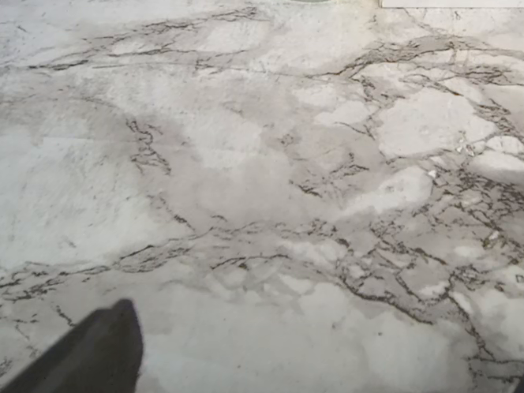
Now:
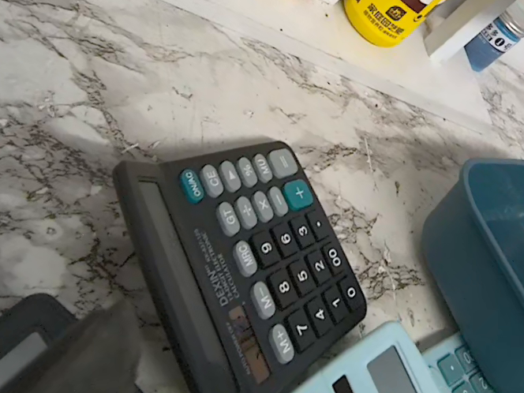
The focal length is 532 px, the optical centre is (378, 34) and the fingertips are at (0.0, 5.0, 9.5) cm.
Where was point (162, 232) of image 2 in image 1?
out of view
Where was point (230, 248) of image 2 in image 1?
out of view
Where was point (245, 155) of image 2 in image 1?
out of view
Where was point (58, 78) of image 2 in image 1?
[463, 116]
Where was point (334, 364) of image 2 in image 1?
out of view
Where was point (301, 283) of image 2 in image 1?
out of view
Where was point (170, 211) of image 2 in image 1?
out of view
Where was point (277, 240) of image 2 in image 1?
out of view
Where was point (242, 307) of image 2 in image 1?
out of view
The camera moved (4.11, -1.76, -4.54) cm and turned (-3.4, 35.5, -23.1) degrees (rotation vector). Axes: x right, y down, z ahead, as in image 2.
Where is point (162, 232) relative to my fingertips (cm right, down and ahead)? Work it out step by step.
In image 1: out of view, so can't triangulate
Estimated depth ~ 24.4 cm
Right of the camera ~ -9.9 cm
Down from the camera ~ 8.5 cm
Offset = (right, down, depth) - fingertips = (-9.9, 8.5, 24.4) - (0.0, 5.0, 9.5) = (-9.9, 3.5, 14.9) cm
Would closing now pinch that exact spot? no
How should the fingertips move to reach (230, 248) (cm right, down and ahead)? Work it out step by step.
In image 1: out of view, so can't triangulate
Estimated depth ~ 27.5 cm
Right of the camera ~ -7.7 cm
Down from the camera ~ 10.3 cm
Offset = (right, down, depth) - fingertips = (-7.7, 10.3, 27.5) - (0.0, 5.0, 9.5) = (-7.7, 5.3, 18.0) cm
Would closing now pinch that exact spot? no
